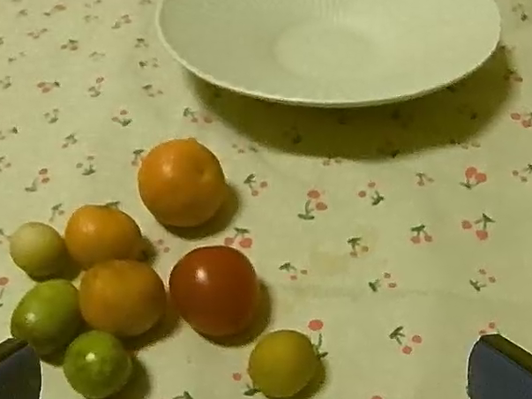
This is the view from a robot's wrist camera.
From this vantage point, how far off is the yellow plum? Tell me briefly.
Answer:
About 242 millimeters from the camera.
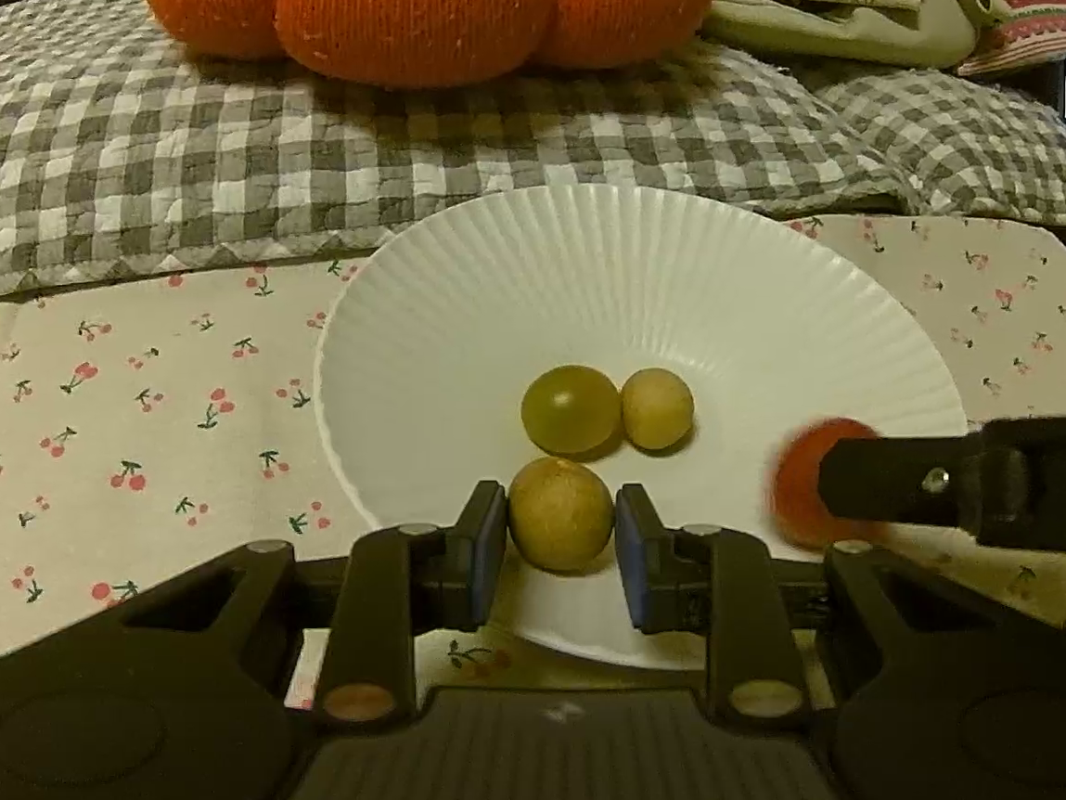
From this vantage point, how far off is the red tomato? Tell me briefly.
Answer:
About 168 millimeters from the camera.
